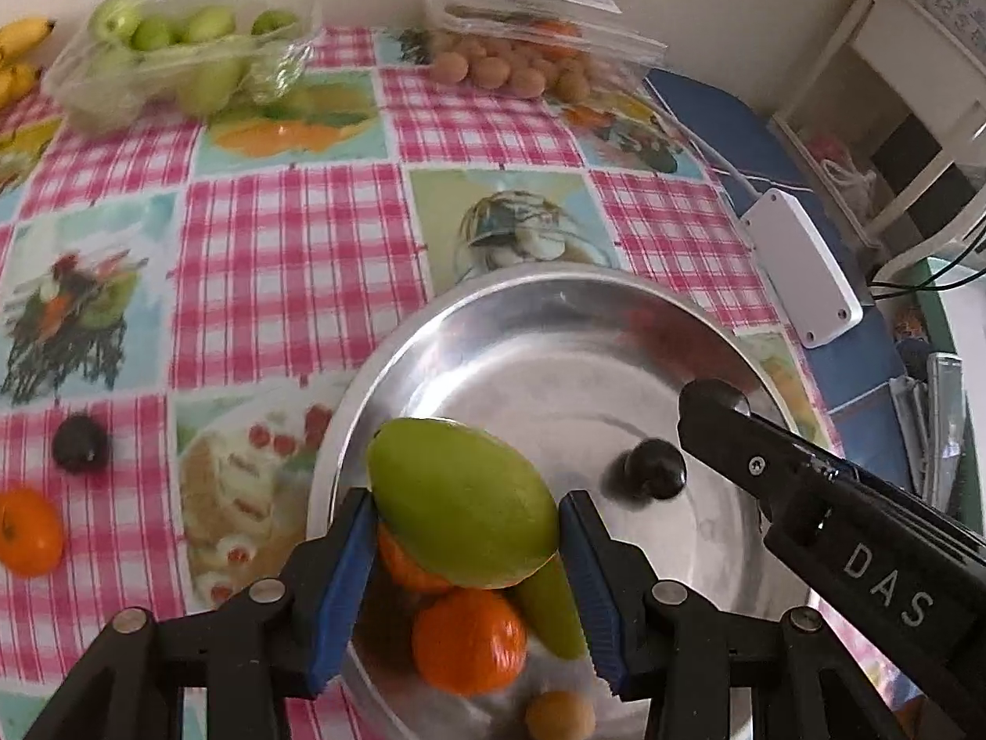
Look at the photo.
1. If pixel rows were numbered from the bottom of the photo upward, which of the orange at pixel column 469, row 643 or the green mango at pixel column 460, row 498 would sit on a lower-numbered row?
the orange
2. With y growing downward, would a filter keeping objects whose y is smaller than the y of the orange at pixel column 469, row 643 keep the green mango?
yes
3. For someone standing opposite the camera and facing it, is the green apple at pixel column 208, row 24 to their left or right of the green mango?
right
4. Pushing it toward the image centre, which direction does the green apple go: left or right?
right
